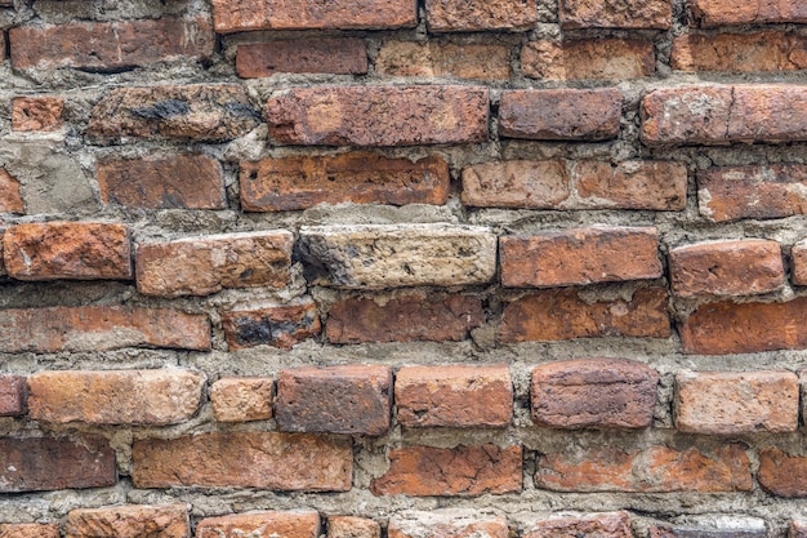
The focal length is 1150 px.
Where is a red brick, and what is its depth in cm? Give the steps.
Location: (379, 116)
Edge pixels: (268, 116), (485, 114)
Size in pixels = sqrt((485 - 268)^2 + (116 - 114)^2) = 217 px
True size: about 24.0 cm
Depth = focal length * true size / size in pixels = 1150 * 24.0 / 217 = 127.2 cm
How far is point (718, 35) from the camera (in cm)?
128.4
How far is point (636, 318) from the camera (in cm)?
129.9
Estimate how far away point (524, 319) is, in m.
1.305
